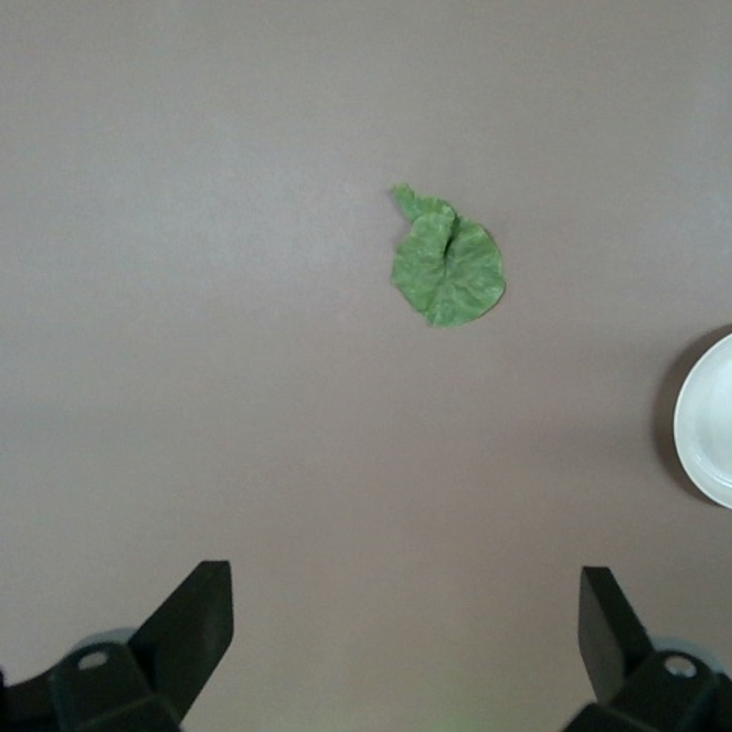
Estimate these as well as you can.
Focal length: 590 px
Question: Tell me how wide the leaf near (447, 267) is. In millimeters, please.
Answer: About 103 mm, judging by the image.

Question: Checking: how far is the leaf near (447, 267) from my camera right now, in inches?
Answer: The camera is 23.1 in from the leaf near (447, 267).

